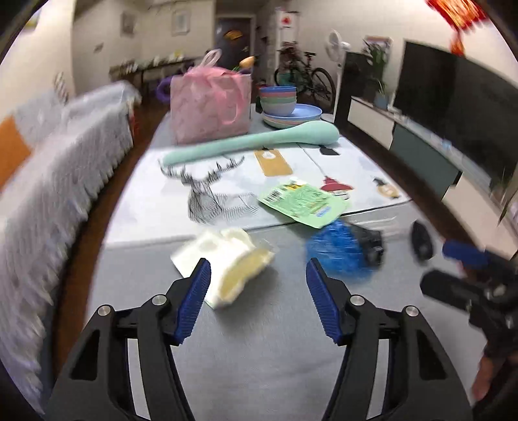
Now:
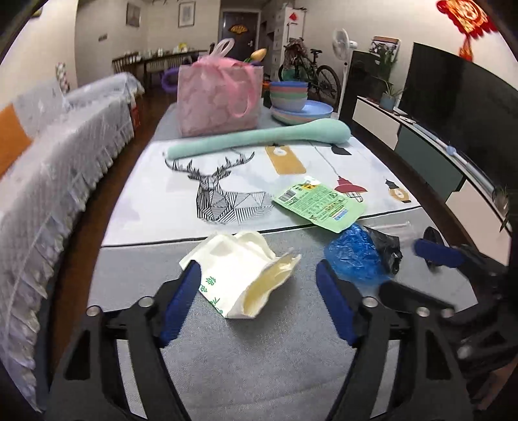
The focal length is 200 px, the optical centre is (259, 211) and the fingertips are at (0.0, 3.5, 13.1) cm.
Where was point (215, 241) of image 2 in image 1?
[203, 239]
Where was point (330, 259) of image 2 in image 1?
[312, 254]
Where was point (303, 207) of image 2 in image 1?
[286, 205]
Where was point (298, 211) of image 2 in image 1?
[282, 209]
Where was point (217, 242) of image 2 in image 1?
[205, 240]
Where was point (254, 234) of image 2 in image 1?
[240, 232]
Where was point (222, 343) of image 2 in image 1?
[208, 331]
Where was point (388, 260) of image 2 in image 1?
[369, 253]
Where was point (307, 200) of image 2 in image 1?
[291, 200]
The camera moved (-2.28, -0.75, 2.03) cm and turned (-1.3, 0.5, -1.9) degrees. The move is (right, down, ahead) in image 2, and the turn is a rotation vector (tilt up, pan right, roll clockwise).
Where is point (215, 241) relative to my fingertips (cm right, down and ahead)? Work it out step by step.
Same point in image 1: (203, 239)
Lens distortion: small
With the camera's turn undone = (203, 239) rotated by (1.3, -0.5, 1.9) degrees = (200, 233)
Parallax in x = 200 - 215 = -15 px
Pixels from centre = 200 - 259 = -59 px
Depth = (focal length · move right - pixels from centre · move ahead) / parallax = (200 · (-2.28) - (-59) · 2.03) / (-15) = (-456 - (-119.77)) / (-15) = -336.23 / (-15) = 22.4 cm
Right of the camera = (x - centre x) · depth / focal length = (215 - 259) · 22.4 / 200 = -4.9 cm
Down from the camera = (y - centre y) · depth / focal length = (241 - 211) · 22.4 / 200 = 3.4 cm
Offset = (right, down, depth) - fingertips = (-4.9, 3.4, 22.4) - (0.0, 3.5, 13.1) = (-4.9, -0.1, 9.3) cm
Would the fingertips close on that exact spot? no
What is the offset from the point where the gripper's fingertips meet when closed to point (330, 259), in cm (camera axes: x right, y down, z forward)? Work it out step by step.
Same point in image 1: (312, 254)
Lens distortion: too large to triangulate
Estimated depth ≈ 20.2 cm
Right of the camera ≈ 7.7 cm
Down from the camera ≈ 5.2 cm
Offset = (right, down, depth) - fingertips = (7.7, 5.2, 20.2) - (0.0, 3.5, 13.1) = (7.7, 1.7, 7.1) cm
Would the fingertips close on that exact spot? no
